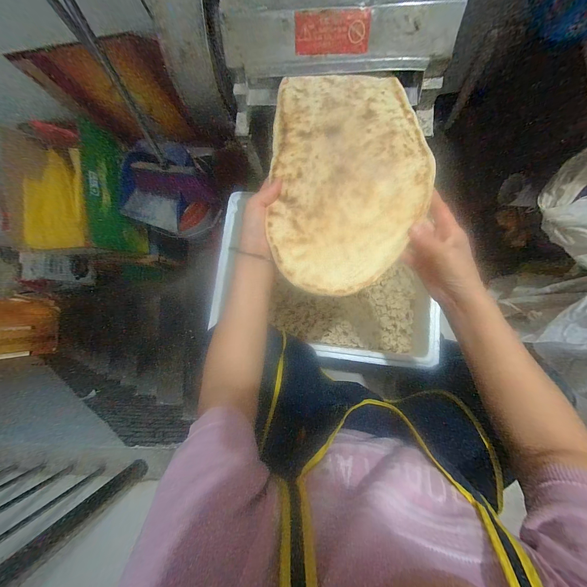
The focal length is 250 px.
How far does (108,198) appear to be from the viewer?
0.824 m

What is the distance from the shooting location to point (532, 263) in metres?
0.671

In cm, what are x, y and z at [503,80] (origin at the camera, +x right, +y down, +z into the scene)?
(50.2, -50.8, 59.2)

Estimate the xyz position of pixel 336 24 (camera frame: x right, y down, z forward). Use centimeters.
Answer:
(6.6, -41.5, 38.3)

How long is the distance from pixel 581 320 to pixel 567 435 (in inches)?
13.76

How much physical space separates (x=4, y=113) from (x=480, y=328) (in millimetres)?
1251

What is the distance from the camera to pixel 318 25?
0.386 m

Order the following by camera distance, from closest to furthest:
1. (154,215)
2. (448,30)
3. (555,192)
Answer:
(448,30)
(555,192)
(154,215)

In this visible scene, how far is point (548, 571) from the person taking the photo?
0.191 meters

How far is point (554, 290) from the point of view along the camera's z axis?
61.0cm

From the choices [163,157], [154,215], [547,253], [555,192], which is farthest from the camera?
[154,215]

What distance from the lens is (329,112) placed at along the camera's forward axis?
39.6 cm

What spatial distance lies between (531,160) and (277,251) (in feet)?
2.238

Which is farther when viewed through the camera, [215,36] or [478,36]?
[478,36]

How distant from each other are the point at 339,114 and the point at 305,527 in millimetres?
508

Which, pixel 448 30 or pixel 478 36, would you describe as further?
pixel 478 36

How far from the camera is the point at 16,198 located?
2.564 ft

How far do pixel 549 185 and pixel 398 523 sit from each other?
0.700 metres

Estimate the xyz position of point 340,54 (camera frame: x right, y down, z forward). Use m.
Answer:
(0.077, -0.394, 0.409)

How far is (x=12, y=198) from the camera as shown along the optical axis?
2.537 ft

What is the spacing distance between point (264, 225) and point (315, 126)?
18.1 centimetres

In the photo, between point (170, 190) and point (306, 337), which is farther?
point (170, 190)

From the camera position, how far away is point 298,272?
1.139ft
